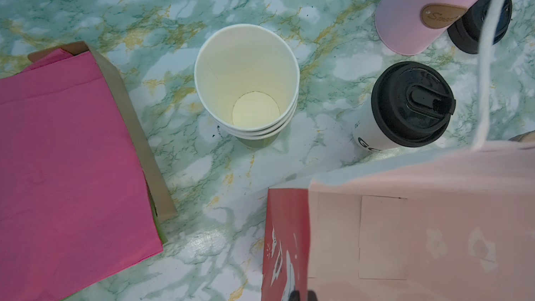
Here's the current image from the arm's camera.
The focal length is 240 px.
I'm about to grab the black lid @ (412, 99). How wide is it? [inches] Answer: 3.2in
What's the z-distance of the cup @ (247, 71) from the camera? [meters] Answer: 0.259m
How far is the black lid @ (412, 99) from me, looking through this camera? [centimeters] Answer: 24.4cm
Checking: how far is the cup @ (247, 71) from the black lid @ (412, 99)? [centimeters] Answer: 17.6cm
